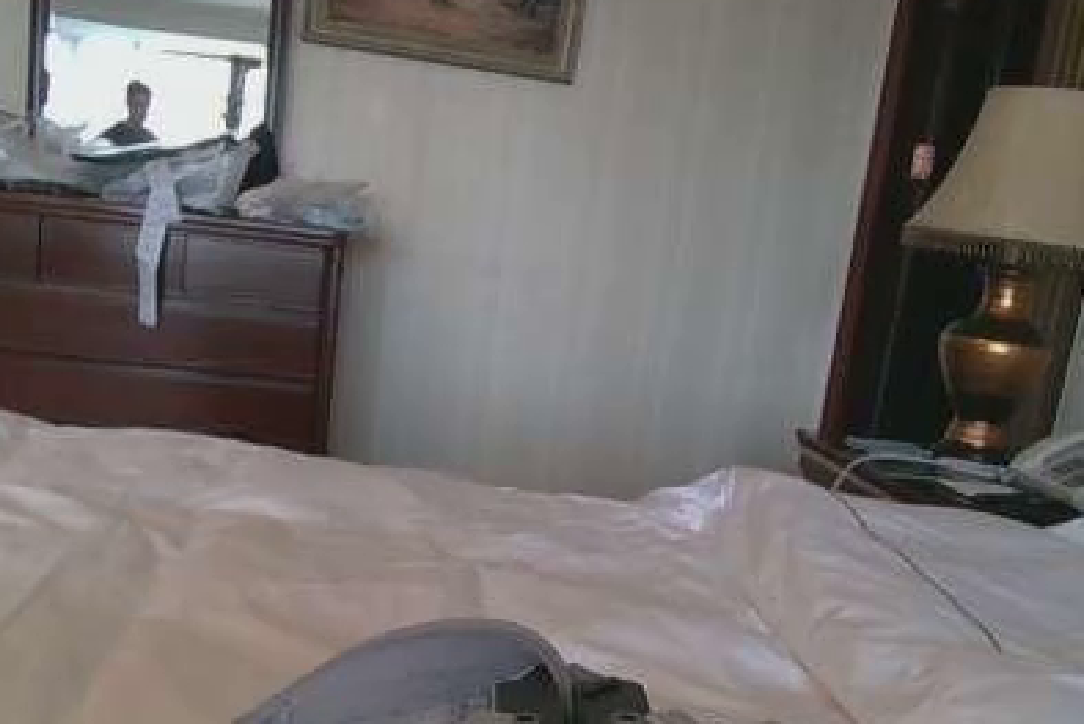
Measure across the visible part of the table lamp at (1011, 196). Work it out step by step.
True size ≈ 58.9 cm
Opposite edges: (998, 89), (1034, 387)
Apparent size = √((1034 - 998)² + (387 - 89)²) = 300 px
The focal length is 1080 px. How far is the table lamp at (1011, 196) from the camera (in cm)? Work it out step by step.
Distance = focal length · true size / apparent size = 1080 · 58.9 / 300 = 212.0 cm
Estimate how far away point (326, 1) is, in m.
3.120
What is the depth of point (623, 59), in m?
3.264
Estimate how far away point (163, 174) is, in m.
2.729
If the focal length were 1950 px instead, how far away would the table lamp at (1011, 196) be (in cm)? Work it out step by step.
Distance = focal length · true size / apparent size = 1950 · 58.9 / 300 = 382.9 cm
